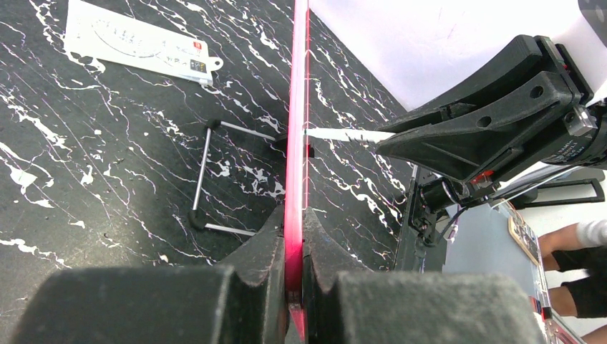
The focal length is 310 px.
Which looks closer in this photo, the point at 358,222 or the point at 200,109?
the point at 200,109

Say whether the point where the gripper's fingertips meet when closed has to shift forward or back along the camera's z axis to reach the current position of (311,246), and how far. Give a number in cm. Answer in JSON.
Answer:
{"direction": "back", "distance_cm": 5.7}

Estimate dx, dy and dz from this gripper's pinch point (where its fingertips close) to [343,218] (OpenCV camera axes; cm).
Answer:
(7.5, 5.2, 34.9)

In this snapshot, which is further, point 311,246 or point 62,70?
point 62,70

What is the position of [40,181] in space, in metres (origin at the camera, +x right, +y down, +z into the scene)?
(-0.238, 0.006, 0.281)

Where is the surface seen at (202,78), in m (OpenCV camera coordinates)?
(-0.139, -0.140, 0.446)

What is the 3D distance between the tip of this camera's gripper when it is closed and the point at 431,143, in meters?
0.141

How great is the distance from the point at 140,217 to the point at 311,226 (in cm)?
26.9

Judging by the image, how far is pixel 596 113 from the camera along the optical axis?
8.29 inches

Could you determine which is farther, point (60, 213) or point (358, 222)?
point (358, 222)

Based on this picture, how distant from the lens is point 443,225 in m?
0.669

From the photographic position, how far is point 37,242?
0.262 metres

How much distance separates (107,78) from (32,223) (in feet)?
0.600

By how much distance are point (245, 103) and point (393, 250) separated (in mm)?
351

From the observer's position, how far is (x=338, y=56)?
2.367 ft

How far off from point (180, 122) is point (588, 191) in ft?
4.569

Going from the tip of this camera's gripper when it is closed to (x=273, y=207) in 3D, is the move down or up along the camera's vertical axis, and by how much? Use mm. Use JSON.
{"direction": "down", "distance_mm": 27}

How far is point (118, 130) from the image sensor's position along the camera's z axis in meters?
0.344

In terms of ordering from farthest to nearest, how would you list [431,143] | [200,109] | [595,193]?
[595,193] > [200,109] > [431,143]

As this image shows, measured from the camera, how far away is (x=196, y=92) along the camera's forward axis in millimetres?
430

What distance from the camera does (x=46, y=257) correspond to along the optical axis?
0.262 metres

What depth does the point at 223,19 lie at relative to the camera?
53.1 centimetres

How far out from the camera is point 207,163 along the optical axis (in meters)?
0.394

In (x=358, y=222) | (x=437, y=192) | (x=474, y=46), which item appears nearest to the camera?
(x=358, y=222)

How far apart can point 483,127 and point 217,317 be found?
229mm

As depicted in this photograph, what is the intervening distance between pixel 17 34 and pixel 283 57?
0.387 meters

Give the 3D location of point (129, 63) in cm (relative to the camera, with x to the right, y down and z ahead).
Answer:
(-21.3, -14.1, 38.7)
